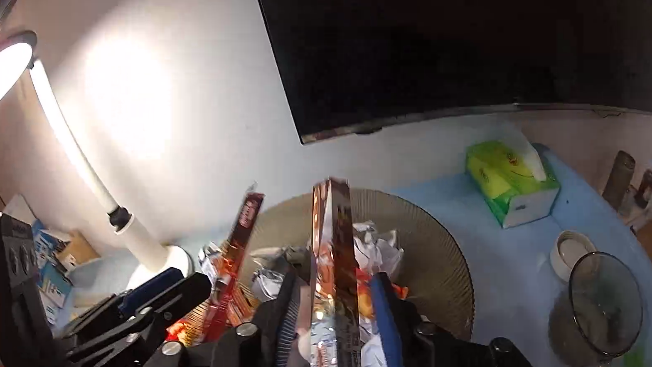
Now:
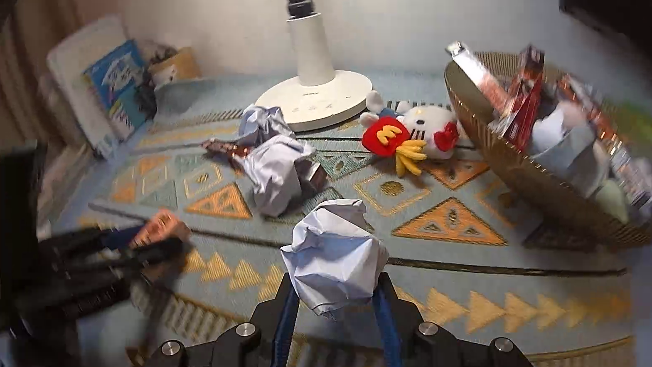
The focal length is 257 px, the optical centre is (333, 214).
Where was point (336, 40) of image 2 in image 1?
[164, 217]
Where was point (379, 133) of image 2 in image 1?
hidden
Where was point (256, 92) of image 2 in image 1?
[130, 270]
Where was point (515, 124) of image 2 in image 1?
hidden
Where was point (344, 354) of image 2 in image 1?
out of view
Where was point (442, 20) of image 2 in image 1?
[230, 176]
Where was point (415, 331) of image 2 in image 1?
on the gripper
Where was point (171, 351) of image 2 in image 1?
on the gripper
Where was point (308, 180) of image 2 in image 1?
out of view
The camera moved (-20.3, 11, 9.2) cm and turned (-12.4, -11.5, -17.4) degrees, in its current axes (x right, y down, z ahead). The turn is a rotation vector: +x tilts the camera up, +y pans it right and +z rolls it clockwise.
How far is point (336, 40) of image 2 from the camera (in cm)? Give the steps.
Match in image 1: (164, 217)
Lens distortion: too large to triangulate
Depth by eye ≈ 33.3 cm
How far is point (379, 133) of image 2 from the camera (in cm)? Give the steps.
Match in image 1: hidden, so can't triangulate
Depth by eye ≈ 20.2 cm
